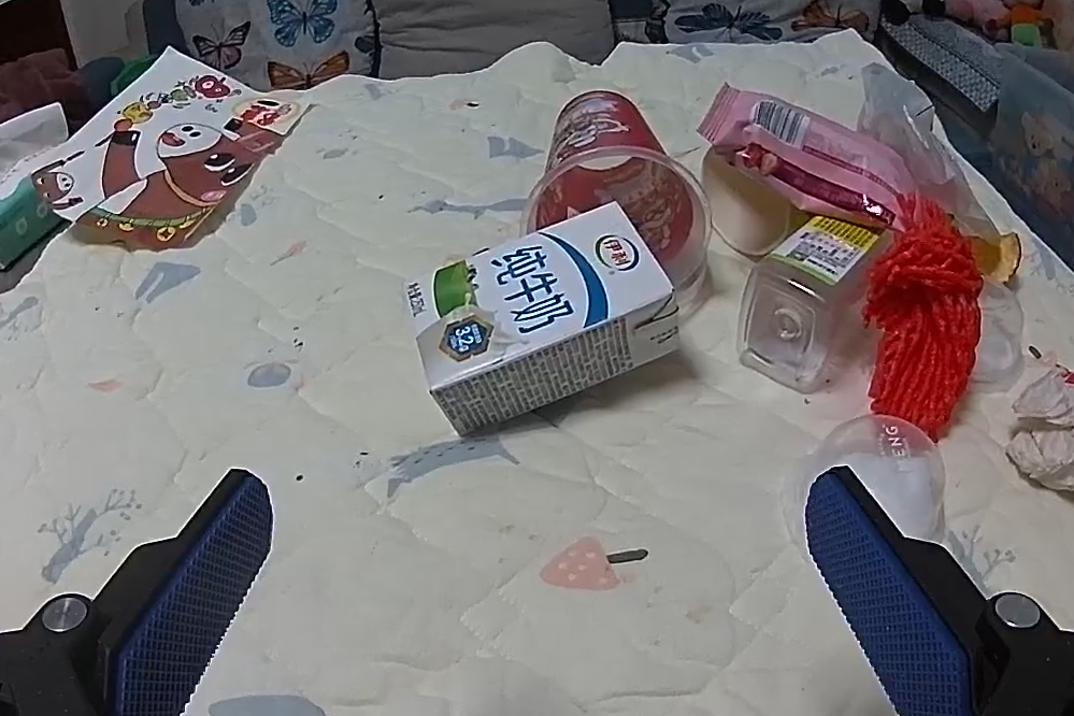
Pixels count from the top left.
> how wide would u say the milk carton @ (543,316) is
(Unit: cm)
I'd estimate 7.1 cm.
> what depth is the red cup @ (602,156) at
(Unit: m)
I'd say 0.293 m.
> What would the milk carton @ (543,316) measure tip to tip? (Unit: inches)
4.1 in, roughly.
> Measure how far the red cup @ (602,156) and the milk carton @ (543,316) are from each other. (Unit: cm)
Around 7.9 cm, point to point.
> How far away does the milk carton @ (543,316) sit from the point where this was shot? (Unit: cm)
Estimated at 26.8 cm.
